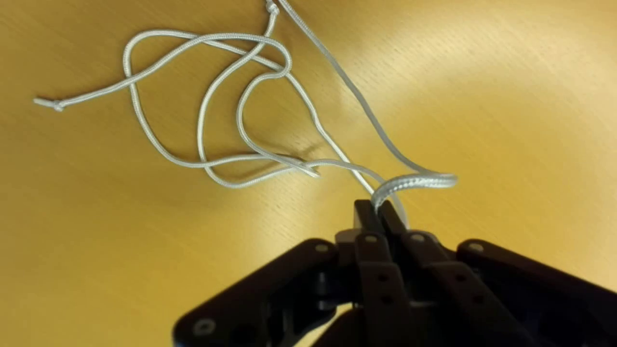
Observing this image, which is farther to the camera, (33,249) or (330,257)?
(33,249)

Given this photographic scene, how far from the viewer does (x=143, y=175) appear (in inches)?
15.75

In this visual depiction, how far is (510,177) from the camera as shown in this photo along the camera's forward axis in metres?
0.425

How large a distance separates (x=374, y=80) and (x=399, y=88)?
0.099ft

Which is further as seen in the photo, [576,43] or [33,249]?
[33,249]

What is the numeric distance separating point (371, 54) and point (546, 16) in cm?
18.9

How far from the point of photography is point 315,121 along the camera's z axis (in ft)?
1.288

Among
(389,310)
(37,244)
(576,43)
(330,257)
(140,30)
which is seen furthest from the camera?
(37,244)

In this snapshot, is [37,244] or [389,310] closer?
[389,310]

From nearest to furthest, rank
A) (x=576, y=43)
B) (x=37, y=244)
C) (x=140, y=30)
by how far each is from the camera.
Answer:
(x=140, y=30)
(x=576, y=43)
(x=37, y=244)

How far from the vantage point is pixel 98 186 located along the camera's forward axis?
401 mm

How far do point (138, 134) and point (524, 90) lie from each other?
430 mm

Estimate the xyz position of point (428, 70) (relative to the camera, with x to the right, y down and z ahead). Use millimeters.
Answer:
(128, -114, 384)

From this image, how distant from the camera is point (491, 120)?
1.326 ft

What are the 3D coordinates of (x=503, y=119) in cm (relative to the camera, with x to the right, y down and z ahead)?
(22.2, -6.4, 40.5)

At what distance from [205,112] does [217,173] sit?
0.230ft

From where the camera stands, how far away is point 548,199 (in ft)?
1.435

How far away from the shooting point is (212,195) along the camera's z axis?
412 mm

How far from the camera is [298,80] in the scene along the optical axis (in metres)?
0.380

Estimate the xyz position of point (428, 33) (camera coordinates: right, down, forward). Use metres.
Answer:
(0.124, -0.150, 0.372)

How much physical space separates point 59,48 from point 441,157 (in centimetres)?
42.4

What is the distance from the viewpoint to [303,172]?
0.410 meters

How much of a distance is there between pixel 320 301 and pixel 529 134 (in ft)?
1.291
